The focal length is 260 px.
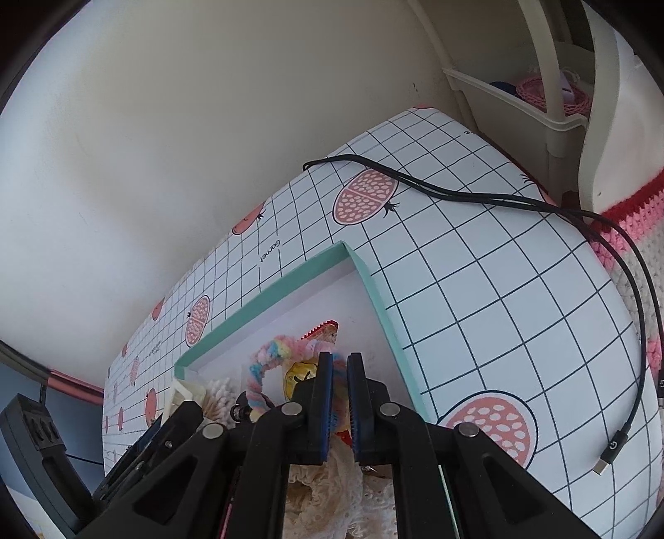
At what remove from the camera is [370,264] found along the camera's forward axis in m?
0.184

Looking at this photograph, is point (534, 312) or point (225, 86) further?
point (225, 86)

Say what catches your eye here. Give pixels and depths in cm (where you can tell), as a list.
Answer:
- yellow snack packet [297,375]
- pastel fuzzy scrunchie [266,357]: 14.1 cm
- black cable [477,195]

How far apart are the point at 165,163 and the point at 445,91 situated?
1.457 ft

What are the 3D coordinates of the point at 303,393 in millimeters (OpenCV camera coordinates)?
(-13, 38, 90)

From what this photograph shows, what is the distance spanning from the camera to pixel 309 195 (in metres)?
0.266

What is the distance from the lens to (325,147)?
0.341 m

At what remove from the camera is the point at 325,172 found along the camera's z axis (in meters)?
0.269

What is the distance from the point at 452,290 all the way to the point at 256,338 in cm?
16.0

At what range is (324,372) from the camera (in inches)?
4.01

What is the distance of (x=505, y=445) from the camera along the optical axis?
0.300 ft

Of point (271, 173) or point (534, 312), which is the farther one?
point (271, 173)

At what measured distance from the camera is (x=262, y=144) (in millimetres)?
320

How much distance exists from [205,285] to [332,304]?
0.768ft

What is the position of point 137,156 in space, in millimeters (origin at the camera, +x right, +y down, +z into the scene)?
(-314, -215, 264)

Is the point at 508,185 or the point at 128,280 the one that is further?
the point at 128,280

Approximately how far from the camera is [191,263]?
1.534ft

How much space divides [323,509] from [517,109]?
0.335 m
